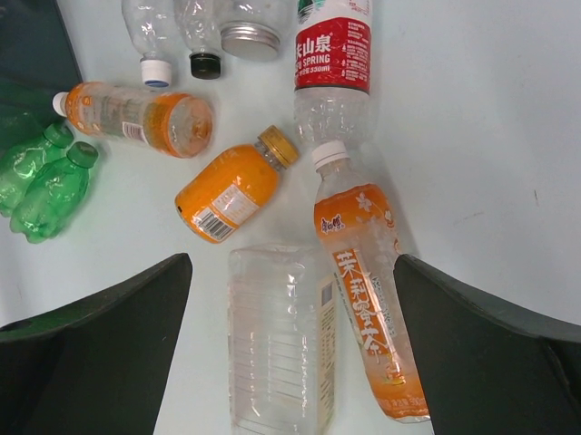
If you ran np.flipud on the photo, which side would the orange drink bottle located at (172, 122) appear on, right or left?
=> left
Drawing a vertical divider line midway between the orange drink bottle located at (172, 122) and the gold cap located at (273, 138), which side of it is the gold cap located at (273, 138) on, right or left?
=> right
